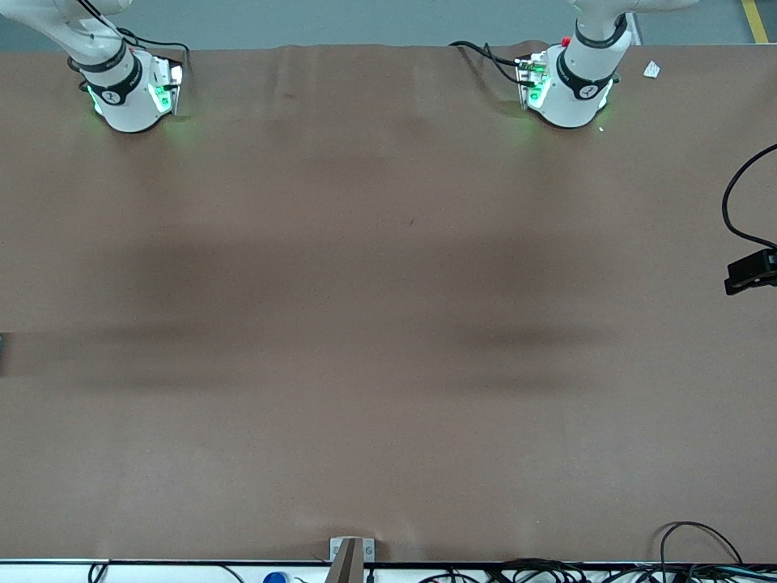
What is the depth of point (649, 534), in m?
0.965
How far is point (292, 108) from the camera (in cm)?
129.9
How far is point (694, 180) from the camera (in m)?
1.221
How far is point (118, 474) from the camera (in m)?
1.020
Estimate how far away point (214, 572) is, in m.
0.969
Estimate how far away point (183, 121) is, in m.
1.307
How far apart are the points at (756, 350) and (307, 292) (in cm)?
92.1
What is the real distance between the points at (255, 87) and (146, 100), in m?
0.264
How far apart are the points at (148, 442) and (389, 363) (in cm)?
49.7
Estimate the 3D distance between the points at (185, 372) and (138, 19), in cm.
210.8
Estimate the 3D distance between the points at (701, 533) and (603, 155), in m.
0.805
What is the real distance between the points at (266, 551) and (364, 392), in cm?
34.0
